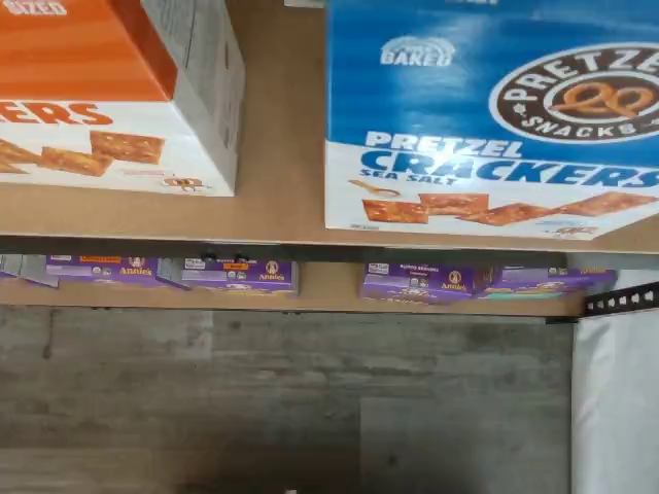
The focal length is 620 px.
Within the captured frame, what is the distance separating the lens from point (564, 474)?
1.013 m

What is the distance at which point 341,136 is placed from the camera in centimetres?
19.9

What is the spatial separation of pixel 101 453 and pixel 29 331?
235 mm

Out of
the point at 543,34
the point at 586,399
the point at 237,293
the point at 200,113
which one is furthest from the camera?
the point at 586,399

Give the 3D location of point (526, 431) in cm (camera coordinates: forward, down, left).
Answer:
(102.3, 28.4, -30.8)

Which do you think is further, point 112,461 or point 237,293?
point 112,461

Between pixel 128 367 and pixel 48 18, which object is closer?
pixel 48 18

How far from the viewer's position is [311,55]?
34.2cm

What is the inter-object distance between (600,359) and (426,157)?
903 millimetres

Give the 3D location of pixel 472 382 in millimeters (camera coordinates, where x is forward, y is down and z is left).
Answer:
(1033, 206, -222)

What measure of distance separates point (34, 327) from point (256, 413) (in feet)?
1.306

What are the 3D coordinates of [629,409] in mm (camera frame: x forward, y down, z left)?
(995, 240, -463)

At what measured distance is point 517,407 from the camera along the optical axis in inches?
40.47

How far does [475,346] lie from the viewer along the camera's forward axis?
104.2cm

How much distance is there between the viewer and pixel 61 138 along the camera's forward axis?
239mm

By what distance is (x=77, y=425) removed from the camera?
101.9 centimetres

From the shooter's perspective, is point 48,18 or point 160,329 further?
point 160,329

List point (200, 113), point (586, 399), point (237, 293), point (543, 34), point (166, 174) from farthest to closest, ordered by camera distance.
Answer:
point (586, 399) > point (237, 293) > point (166, 174) > point (200, 113) > point (543, 34)

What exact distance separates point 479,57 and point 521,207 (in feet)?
0.440

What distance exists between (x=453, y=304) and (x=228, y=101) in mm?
761

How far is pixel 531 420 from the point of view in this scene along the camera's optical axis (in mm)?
1025

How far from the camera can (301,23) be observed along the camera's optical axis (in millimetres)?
344

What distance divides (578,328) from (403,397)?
309mm
